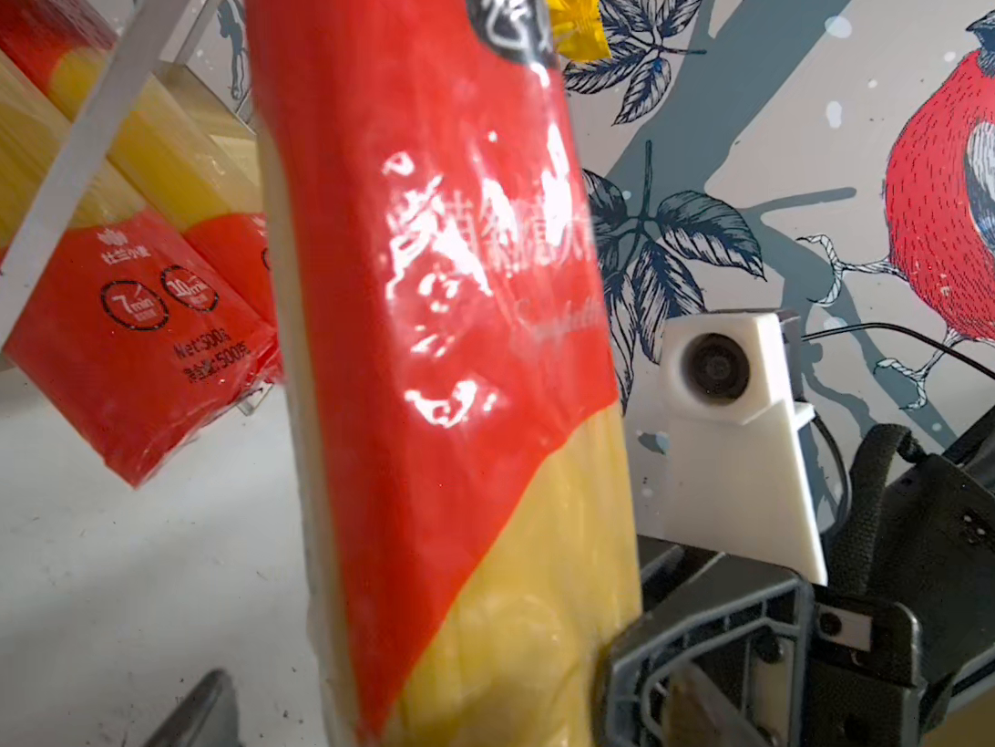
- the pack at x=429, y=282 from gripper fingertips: 59 mm
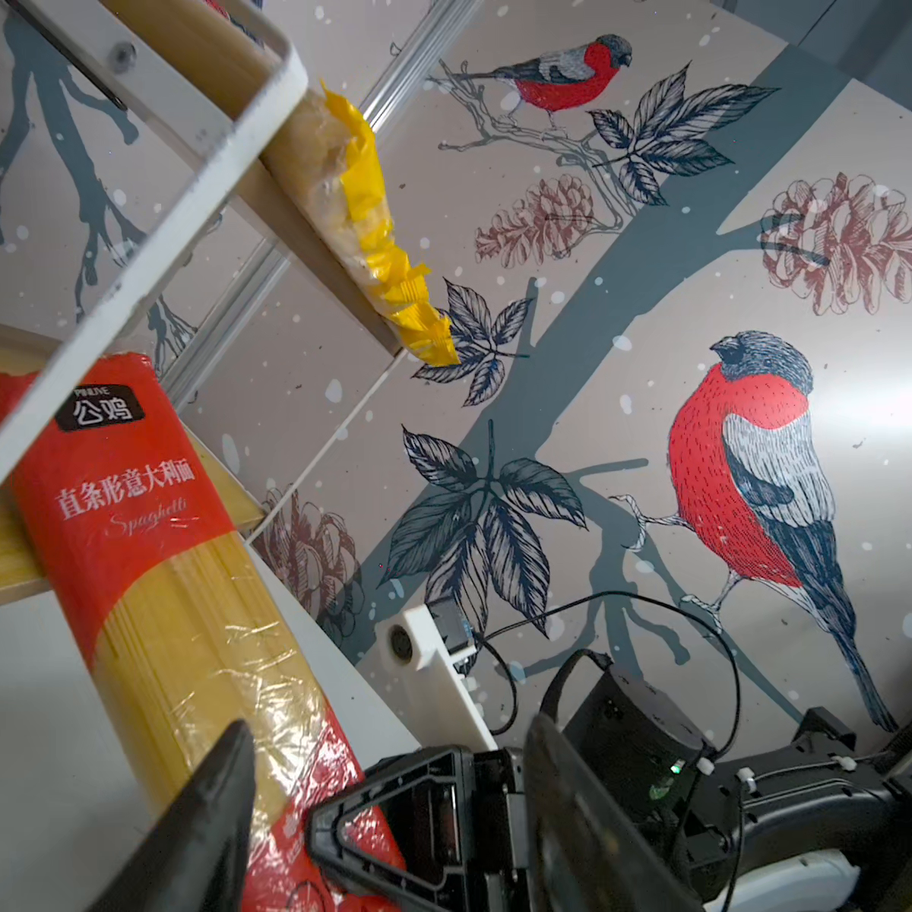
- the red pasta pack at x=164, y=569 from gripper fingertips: 160 mm
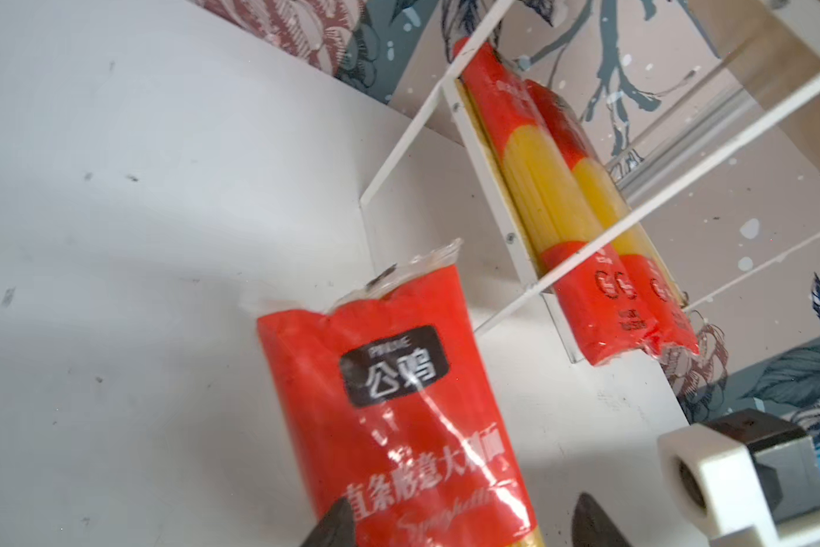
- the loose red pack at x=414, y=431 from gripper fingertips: 57 mm
